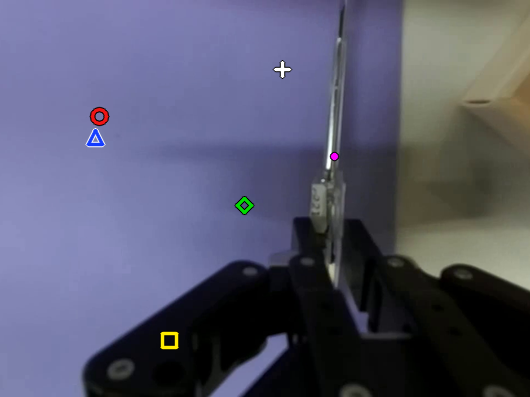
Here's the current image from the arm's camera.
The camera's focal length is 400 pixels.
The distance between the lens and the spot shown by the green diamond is 19.8 cm.
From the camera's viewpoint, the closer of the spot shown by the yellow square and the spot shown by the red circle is the spot shown by the yellow square.
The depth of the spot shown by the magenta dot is 18.9 cm.
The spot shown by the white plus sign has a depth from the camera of 18.5 cm.
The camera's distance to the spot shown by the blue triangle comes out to 19.0 cm.
